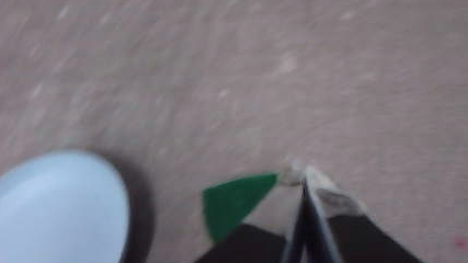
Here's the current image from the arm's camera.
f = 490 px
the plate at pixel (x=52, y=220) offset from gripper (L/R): Left by 23 cm
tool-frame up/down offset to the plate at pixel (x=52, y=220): Down by 21 cm
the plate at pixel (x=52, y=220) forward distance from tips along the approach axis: 27 cm
